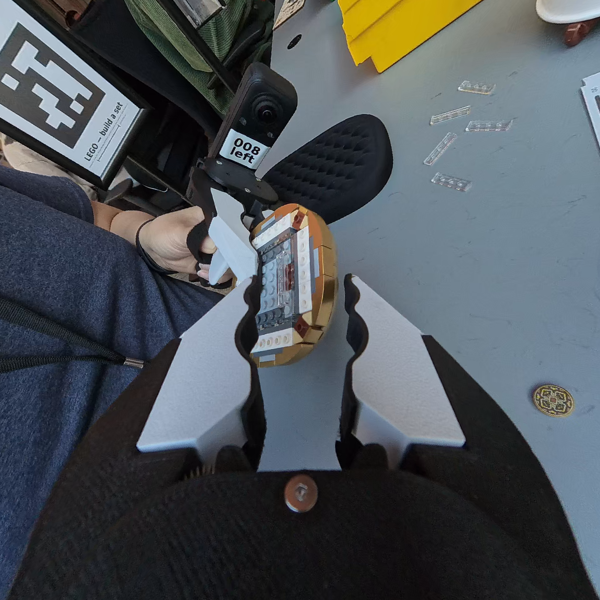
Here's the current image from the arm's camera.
Prompt: What is the true 3D distance from point x=547, y=333 to point x=558, y=396?
Response: 3.4 cm

Prompt: Tell me the distance from the viewpoint to point x=547, y=333.
Response: 15.4 cm

Prompt: Compared with point x=195, y=469, is point x=558, y=396 farther from the camera?
Response: Yes

Prompt: What depth does the camera see point x=326, y=163 at?
Response: 30.3 cm

Prompt: whether point x=311, y=451 is farther from the viewer than point x=159, y=74
Response: No

Prompt: What's the distance from my viewpoint to point x=556, y=143?
Response: 18.7 cm

Prompt: Any idea how far point x=556, y=143 is from point x=195, y=469?
Response: 27.8 cm

